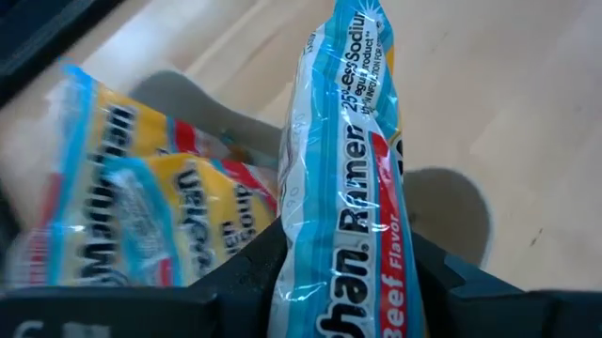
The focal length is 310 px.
The depth of the ramen packet at x=343, y=189 is 68mm.
The spot at x=472, y=209 lies at roughly 191mm from the camera.
The spot at x=350, y=119 sits 76mm from the camera.
The direct distance between the spot at x=518, y=171 and the ramen packet at x=343, y=189 works out to 178mm.
The depth of the spot at x=520, y=285 is 172mm.
In camera coordinates, the spot at x=266, y=46 has a depth of 270mm.
Along the camera's viewing axis, the spot at x=160, y=133 is 170mm out.
Seen from the camera, the spot at x=525, y=129 lies at a depth of 199mm.
